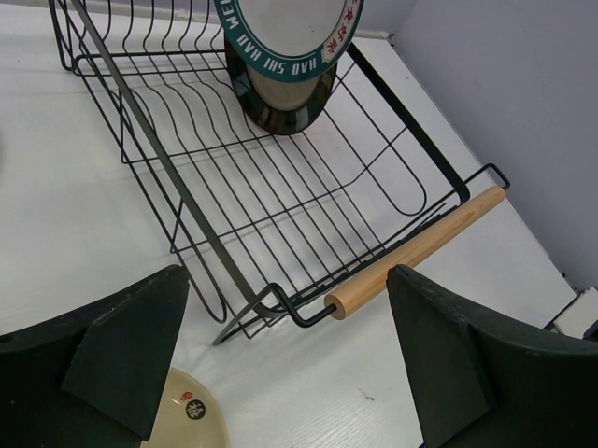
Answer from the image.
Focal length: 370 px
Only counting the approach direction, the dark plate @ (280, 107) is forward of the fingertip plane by 368 millimetres.
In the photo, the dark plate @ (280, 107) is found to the left of the gripper.
